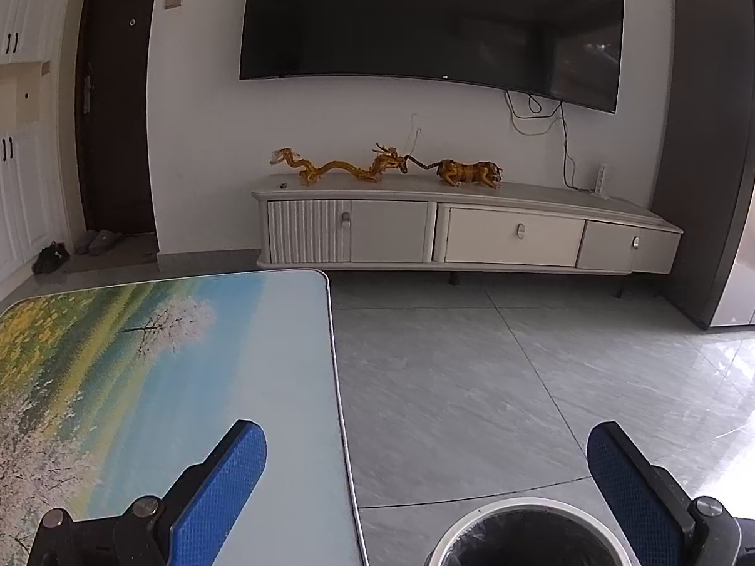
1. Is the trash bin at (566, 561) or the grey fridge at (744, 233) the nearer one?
the trash bin
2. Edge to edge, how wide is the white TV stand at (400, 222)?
31.5 centimetres
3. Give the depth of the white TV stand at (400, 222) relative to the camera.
130.2 centimetres
